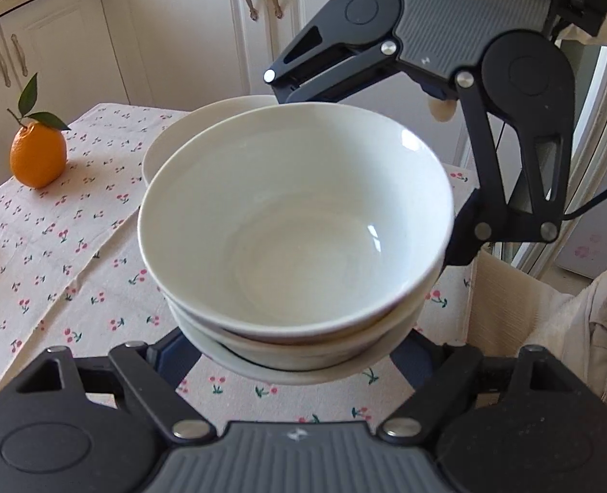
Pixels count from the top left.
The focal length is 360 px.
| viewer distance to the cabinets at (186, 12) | 0.795 m |
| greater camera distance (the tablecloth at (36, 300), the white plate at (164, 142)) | the white plate |
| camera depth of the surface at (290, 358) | 0.093 m |
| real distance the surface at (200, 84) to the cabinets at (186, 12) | 0.239 m |
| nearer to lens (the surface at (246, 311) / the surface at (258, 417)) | the surface at (246, 311) |
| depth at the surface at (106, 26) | 0.910 m |
